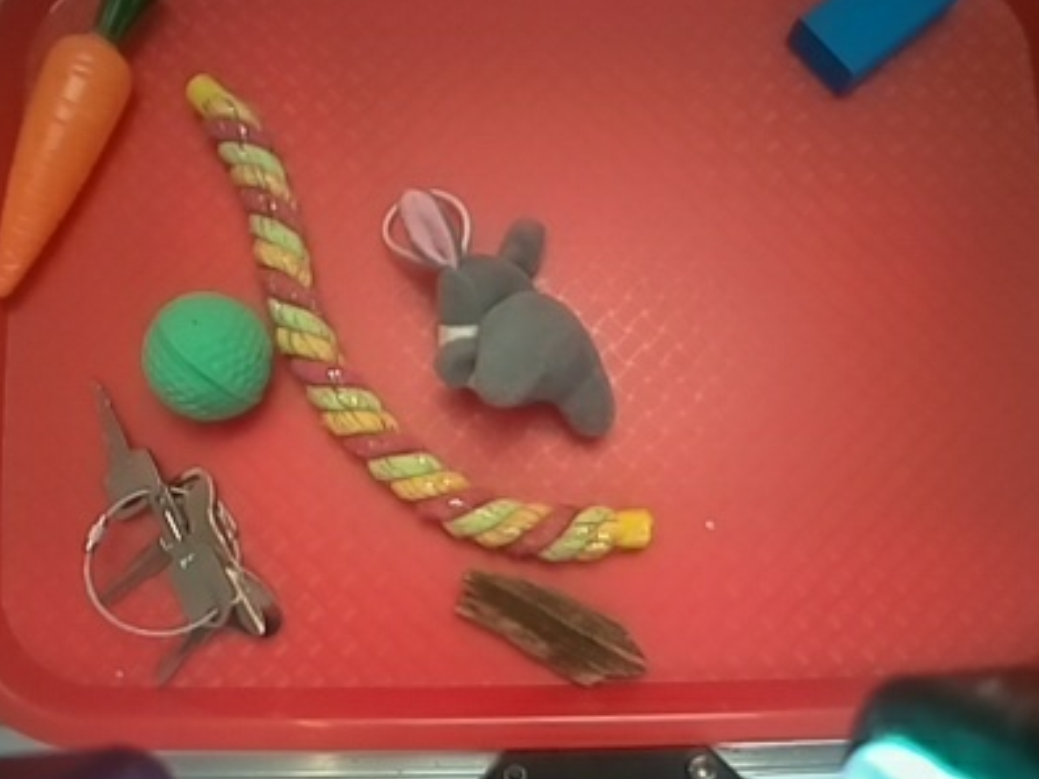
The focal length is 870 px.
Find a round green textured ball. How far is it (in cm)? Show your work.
Pixel: (205, 358)
Endpoints: (142, 356), (271, 356)
Span in pixels = 271 - 142 = 129 px
Real span ~ 3.9 cm
Distance from the camera = focal length * real span / span in pixels = 870 * 3.9 / 129 = 26.3 cm
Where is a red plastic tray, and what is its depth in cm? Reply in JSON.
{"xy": [937, 407], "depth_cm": 30.3}
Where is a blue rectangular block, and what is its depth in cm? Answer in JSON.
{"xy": [875, 11], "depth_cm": 30.3}
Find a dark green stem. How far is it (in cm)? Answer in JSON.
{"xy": [129, 1], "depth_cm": 29.6}
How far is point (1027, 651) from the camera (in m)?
0.296
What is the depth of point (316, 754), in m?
0.292
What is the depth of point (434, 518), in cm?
28.9
